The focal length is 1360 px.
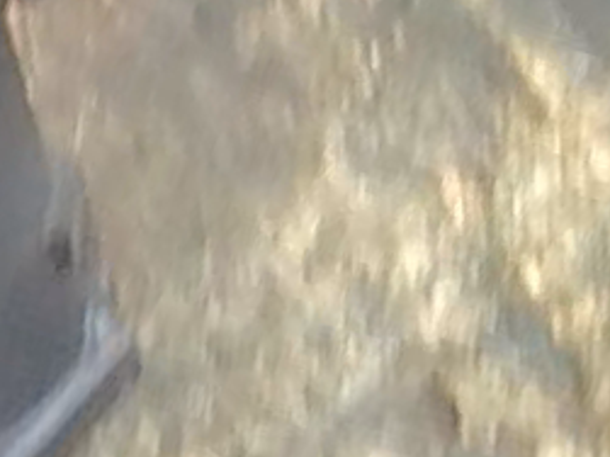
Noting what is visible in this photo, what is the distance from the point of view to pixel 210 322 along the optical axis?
2.007 ft

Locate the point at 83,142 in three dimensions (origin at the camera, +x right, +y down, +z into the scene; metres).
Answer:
(-0.104, -0.041, 0.648)

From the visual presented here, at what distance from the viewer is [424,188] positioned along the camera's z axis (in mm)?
621

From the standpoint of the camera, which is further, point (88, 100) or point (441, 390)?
point (88, 100)

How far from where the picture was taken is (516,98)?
633 millimetres

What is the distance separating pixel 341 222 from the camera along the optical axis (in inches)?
24.41

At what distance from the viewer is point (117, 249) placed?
2.059 feet

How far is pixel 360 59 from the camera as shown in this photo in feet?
2.156

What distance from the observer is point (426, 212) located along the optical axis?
2.020 feet

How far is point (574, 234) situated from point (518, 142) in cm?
5.2

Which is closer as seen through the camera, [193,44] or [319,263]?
[319,263]

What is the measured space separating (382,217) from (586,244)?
93mm

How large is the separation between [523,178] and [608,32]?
9.1 cm

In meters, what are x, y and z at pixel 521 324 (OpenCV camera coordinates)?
(0.095, 0.042, 0.594)

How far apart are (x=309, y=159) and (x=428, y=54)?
78 mm

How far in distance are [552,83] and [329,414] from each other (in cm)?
18.7

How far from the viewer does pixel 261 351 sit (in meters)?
0.605

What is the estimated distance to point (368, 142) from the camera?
0.639 metres

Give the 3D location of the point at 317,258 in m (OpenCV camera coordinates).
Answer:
(0.006, 0.014, 0.615)
